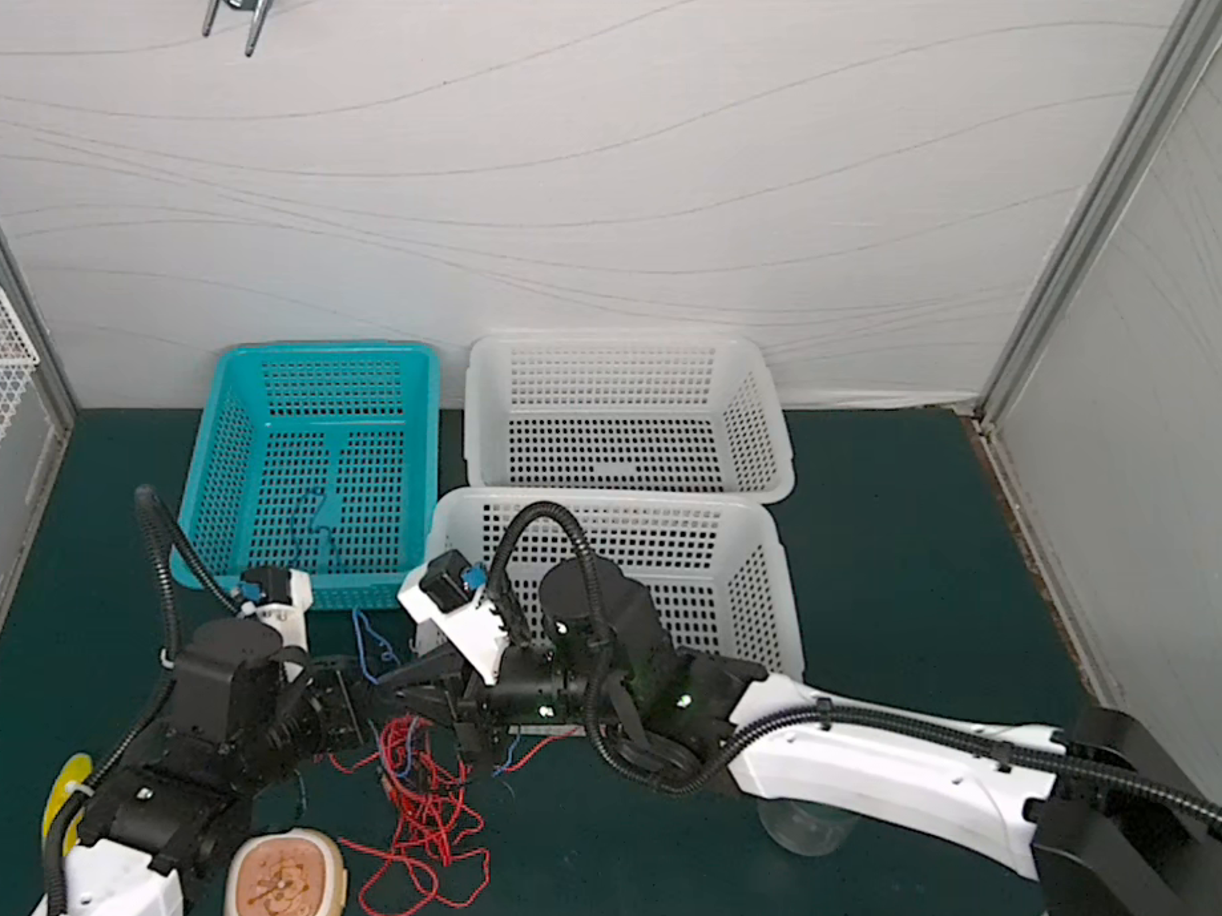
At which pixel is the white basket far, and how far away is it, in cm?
(684, 415), 123.3 cm
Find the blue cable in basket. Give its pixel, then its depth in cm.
(345, 515), 113.4 cm
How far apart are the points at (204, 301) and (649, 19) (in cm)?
59.7
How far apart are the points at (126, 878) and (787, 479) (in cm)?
75.6
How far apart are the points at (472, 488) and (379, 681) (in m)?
0.348
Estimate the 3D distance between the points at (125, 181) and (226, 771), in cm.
71.2
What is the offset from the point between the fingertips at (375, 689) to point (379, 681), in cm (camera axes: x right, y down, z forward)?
0.4, -0.8, -1.0
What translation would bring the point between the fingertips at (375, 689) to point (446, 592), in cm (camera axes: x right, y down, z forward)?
5.8, -8.2, -8.5
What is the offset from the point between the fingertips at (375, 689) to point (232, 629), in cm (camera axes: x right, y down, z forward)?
-8.2, -5.9, -10.1
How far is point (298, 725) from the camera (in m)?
0.694
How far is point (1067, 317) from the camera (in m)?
1.130
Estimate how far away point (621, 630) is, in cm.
59.5
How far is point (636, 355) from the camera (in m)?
1.207
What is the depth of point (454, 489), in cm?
99.6
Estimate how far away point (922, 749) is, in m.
0.524
